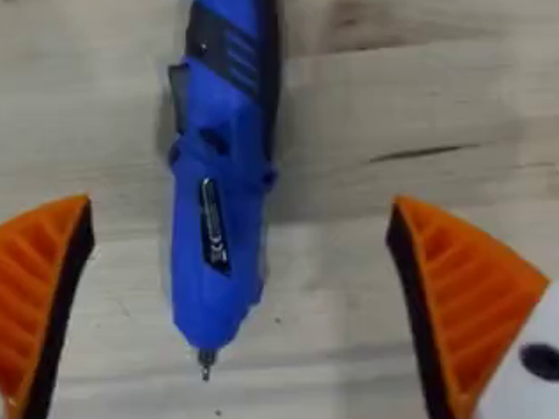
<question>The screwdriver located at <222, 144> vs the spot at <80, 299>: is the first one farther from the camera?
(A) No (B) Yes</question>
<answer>A</answer>
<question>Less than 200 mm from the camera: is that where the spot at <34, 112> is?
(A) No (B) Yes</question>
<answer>A</answer>
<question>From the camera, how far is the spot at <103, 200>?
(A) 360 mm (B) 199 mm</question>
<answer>A</answer>
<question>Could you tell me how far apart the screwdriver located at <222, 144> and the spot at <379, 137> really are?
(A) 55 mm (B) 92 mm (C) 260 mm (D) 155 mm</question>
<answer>B</answer>
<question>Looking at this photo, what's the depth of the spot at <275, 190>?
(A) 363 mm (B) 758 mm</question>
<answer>A</answer>
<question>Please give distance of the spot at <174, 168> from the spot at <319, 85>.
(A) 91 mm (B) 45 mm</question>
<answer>A</answer>
